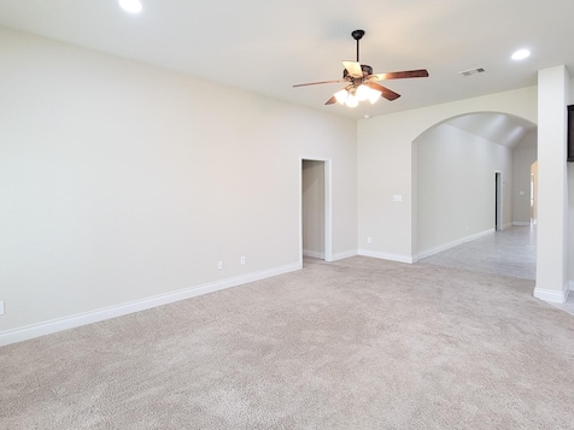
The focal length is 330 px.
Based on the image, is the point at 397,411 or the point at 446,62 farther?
the point at 446,62

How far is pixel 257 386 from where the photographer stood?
247 cm

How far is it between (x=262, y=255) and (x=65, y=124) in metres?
3.18

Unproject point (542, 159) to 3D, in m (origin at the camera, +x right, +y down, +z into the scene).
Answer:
(3.26, -0.73, 4.23)

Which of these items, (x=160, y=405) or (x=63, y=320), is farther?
(x=63, y=320)

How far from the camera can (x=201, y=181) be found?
14.4 feet

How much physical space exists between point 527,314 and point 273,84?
4.25 m

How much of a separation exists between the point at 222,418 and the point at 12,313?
94.0 inches

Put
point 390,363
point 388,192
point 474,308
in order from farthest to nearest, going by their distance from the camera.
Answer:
1. point 388,192
2. point 474,308
3. point 390,363

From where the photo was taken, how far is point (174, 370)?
105 inches

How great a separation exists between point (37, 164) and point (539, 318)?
5.48m

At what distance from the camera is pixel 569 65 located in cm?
398

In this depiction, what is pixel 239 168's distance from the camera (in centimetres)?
482

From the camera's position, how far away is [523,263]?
652 centimetres

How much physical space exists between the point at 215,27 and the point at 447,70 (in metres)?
2.95

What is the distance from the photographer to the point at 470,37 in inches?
126

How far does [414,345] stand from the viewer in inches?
122

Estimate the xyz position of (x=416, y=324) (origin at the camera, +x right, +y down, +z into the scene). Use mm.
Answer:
(1363, 1146, 3559)

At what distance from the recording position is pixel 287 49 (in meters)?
3.40

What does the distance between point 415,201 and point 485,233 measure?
5.36 m

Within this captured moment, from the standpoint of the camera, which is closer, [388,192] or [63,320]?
[63,320]

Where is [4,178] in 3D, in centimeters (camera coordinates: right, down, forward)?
(-262, -34, 294)

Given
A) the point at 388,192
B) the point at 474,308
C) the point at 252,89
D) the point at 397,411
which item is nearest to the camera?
the point at 397,411
